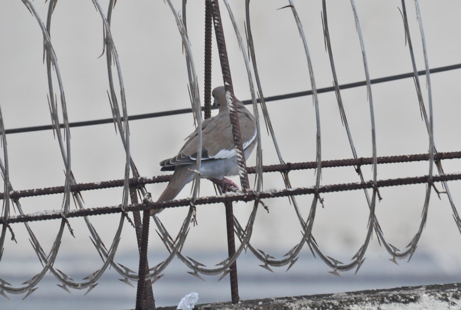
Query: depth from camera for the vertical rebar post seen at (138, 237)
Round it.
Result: Roughly 1.1 meters.
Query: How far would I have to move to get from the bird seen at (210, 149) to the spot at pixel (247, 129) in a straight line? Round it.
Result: Roughly 0.1 meters in a straight line.
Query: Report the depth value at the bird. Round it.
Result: 1.2 meters, roughly.
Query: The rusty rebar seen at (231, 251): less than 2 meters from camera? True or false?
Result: true
